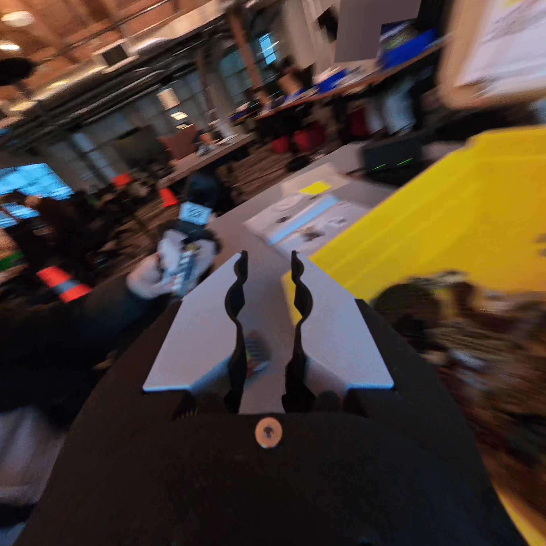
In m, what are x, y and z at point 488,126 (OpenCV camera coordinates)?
(1.680, -1.137, 1.784)

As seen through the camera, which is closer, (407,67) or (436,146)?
(436,146)

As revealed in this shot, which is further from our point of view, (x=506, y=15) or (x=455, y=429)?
(x=506, y=15)

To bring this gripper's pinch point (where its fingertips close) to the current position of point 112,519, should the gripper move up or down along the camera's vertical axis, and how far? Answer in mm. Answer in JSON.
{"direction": "down", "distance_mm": 55}

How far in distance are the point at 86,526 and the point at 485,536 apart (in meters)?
0.067

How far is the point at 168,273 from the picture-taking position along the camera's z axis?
0.885 ft

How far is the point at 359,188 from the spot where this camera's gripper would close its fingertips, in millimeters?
430

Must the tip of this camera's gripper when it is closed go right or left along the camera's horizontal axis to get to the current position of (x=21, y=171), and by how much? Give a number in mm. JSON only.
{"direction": "left", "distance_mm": 5117}

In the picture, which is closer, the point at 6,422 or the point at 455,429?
the point at 455,429

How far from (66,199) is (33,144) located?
3.589 m

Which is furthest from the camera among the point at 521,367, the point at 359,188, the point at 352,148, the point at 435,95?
the point at 435,95

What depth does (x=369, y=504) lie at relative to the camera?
0.133 ft

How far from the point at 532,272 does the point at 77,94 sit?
23.190 ft

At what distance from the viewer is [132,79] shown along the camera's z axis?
4924 millimetres

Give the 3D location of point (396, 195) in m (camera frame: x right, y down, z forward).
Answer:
(0.126, -0.079, 0.233)

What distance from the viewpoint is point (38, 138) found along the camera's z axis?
472.2 cm

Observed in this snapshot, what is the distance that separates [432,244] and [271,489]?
31.1cm

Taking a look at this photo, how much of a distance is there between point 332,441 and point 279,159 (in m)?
4.535

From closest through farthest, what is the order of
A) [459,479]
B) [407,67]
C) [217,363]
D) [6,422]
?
[459,479], [217,363], [6,422], [407,67]

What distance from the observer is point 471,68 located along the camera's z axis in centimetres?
25.7

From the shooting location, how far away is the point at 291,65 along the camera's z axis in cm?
429.0

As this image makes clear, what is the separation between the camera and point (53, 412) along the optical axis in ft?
1.024

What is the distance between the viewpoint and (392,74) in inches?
64.71

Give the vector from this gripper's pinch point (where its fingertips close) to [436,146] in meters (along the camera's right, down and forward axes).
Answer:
(0.360, -0.264, 0.347)

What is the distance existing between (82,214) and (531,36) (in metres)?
3.845

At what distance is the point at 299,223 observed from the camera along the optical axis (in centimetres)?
48.8

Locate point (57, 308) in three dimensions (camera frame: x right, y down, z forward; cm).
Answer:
(-38.3, 6.3, 40.6)
